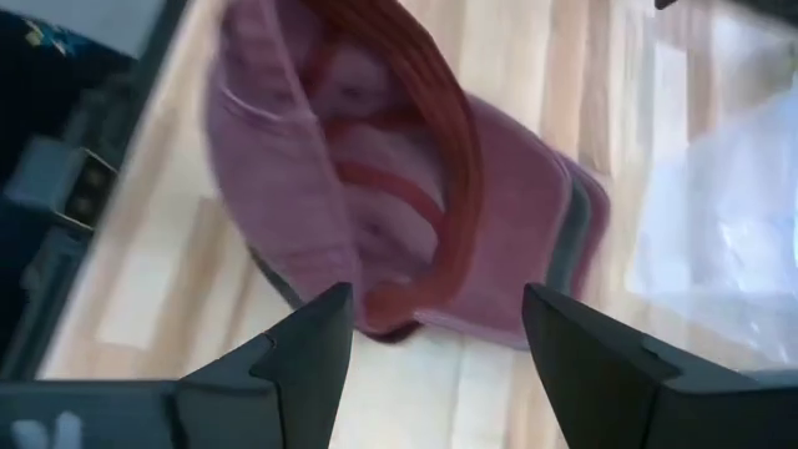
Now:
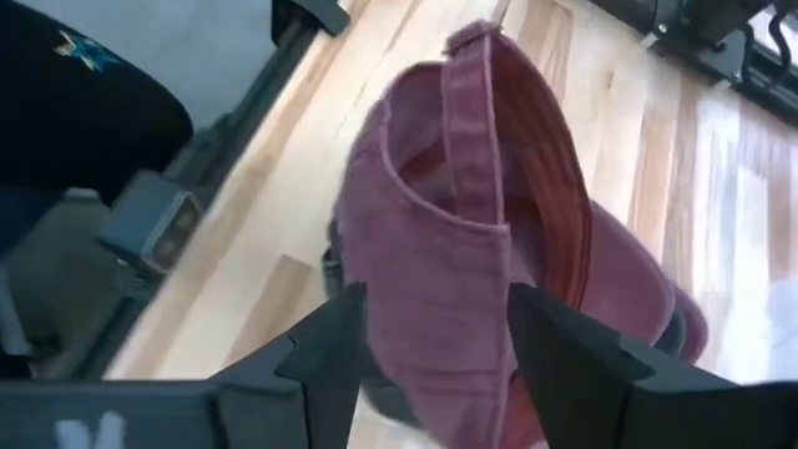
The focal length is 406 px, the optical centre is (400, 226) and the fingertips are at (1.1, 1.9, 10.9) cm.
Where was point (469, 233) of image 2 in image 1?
[288, 128]
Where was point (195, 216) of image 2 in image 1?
[108, 174]
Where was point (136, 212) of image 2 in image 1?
[40, 175]
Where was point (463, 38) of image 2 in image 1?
out of view
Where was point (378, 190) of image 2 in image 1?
[219, 107]
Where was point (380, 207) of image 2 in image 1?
[225, 122]
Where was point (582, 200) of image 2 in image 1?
[460, 97]
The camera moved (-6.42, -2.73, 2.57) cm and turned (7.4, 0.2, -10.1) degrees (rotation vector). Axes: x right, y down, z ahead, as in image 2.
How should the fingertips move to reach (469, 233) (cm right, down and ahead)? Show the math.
Match in image 1: (288, 128)
Lens distortion: small
Corrected for the turn = (288, 128) rotated by (-7.4, -0.2, 10.1) degrees = (303, 164)
Shift in x = 303 − 469 = -166 px
Pixels from centre = 303 − 400 = -97 px
Depth = (focal length × move right − pixels from centre × move ahead) ÷ shift = (406 × (-6.42) − (-97) × 2.57) ÷ (-166) = (-2606.52 − (-249.29)) ÷ (-166) = -2357.23 ÷ (-166) = 14.2 cm
Right of the camera = (x − centre x) × depth ÷ focal length = (469 − 400) × 14.2 ÷ 406 = 2.4 cm
Down from the camera = (y − centre y) × depth ÷ focal length = (233 − 226) × 14.2 ÷ 406 = 0.2 cm
Offset = (right, down, depth) − fingertips = (2.4, 0.2, 14.2) − (1.1, 1.9, 10.9) = (1.3, -1.7, 3.3) cm
Between the fingers? no
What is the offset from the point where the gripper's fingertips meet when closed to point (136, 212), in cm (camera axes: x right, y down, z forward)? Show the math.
Match in image 1: (40, 175)
Lens distortion: small
Corrected for the turn = (40, 175) rotated by (-7.4, -0.2, 10.1) degrees = (54, 166)
Shift in x = 54 − 136 = -82 px
Pixels from centre = 54 − 400 = -346 px
Depth = (focal length × move right − pixels from centre × move ahead) ÷ shift = (406 × (-6.42) − (-346) × 2.57) ÷ (-82) = (-2606.52 − (-889.22)) ÷ (-82) = -1717.3 ÷ (-82) = 20.9 cm
Right of the camera = (x − centre x) × depth ÷ focal length = (136 − 400) × 20.9 ÷ 406 = -13.6 cm
Down from the camera = (y − centre y) × depth ÷ focal length = (212 − 226) × 20.9 ÷ 406 = -0.7 cm
Offset = (right, down, depth) − fingertips = (-13.6, -0.7, 20.9) − (1.1, 1.9, 10.9) = (-14.7, -2.6, 10.0) cm
Between the fingers? no
